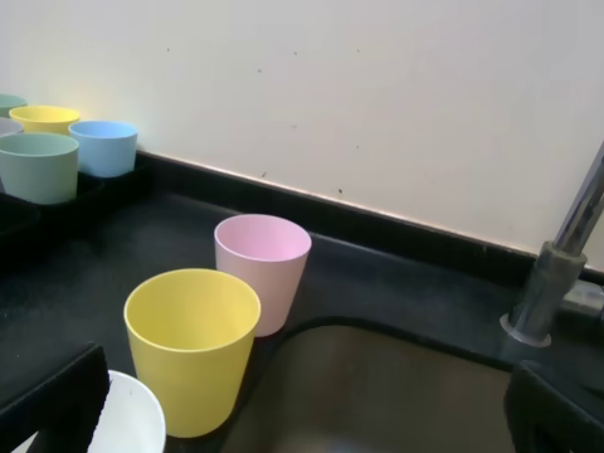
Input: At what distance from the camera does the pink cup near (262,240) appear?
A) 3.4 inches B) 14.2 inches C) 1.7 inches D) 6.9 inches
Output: B)
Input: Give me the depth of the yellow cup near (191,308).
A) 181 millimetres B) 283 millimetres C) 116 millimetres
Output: B)
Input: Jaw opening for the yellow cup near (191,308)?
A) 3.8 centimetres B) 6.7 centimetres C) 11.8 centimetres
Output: B)
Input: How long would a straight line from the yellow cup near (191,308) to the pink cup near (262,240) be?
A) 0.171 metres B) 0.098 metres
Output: B)
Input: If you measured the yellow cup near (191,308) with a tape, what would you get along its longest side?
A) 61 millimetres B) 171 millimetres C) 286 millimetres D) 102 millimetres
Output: D)
